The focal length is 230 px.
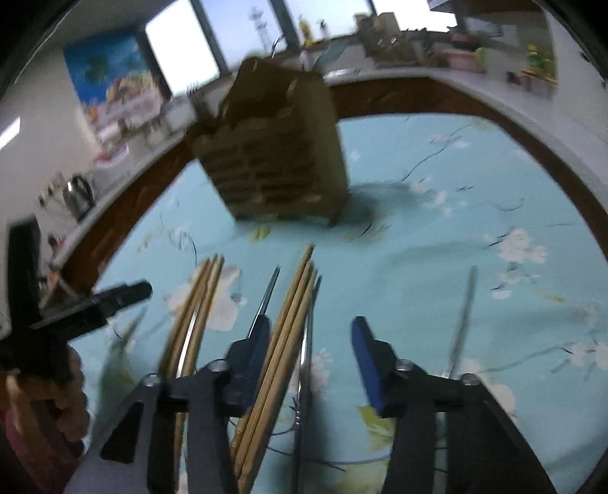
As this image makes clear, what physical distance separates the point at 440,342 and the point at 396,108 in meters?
1.196

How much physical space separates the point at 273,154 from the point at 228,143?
49 mm

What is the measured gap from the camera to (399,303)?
15.6cm

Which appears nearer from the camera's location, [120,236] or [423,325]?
[423,325]

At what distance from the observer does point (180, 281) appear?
24.5 centimetres

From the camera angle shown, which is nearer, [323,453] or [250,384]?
[250,384]

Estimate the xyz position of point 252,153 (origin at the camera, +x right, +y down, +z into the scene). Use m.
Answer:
(-0.053, -0.101, 0.199)

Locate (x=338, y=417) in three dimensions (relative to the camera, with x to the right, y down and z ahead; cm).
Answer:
(1.8, 9.4, 11.7)

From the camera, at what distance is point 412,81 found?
2.611 ft

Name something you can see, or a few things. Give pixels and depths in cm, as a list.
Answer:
- metal utensil (307, 341): 15.8 cm

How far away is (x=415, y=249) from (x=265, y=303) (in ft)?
0.439

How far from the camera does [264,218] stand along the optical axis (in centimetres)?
27.5

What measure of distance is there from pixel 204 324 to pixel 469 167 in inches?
14.04

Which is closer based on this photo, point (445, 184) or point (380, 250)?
point (380, 250)

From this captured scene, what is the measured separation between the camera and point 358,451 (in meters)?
0.099

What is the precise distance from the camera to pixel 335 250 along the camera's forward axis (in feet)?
0.681

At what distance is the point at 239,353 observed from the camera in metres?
0.086

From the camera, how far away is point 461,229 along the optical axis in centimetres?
17.9
